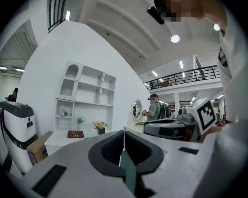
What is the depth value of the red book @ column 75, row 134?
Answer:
62.9 centimeters
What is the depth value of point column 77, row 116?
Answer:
95.6 centimeters
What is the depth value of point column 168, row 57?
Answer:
379.4 centimeters
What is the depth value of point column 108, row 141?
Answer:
6.3 centimeters
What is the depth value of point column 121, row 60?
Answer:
179.9 centimeters
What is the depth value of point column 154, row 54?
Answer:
467.4 centimeters
